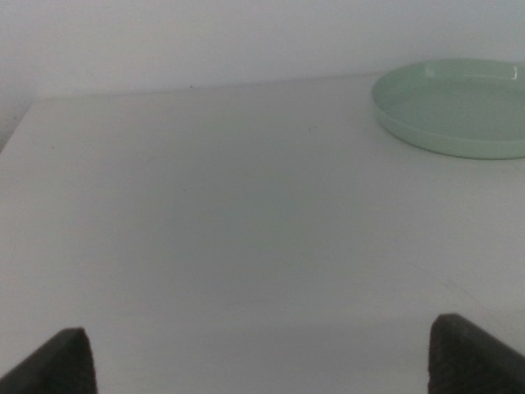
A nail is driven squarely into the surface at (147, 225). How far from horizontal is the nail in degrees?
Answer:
90
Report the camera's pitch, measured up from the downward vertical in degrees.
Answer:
59
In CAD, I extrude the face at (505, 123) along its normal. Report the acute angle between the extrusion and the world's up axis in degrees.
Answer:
0
